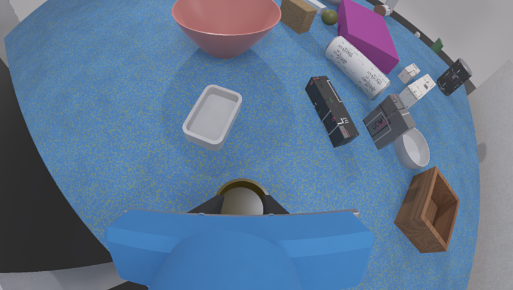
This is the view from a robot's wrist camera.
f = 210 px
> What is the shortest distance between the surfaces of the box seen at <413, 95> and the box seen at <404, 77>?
16 mm.
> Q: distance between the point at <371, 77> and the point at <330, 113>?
125 mm.
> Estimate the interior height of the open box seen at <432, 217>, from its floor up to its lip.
47 mm.
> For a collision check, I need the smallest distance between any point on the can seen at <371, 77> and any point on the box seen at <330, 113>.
66 mm.
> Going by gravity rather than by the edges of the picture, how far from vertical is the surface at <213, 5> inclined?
29 degrees.
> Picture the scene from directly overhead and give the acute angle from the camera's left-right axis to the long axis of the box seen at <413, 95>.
31 degrees.
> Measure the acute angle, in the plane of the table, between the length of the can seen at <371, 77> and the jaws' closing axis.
51 degrees.
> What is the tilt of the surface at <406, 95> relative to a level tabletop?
90 degrees.
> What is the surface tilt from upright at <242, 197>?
90 degrees.
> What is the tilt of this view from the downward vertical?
26 degrees.
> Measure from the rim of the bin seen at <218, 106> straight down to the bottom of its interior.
16 mm.
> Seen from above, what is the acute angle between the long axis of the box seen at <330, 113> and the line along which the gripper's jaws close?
72 degrees.
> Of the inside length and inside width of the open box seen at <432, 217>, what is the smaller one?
77 mm.
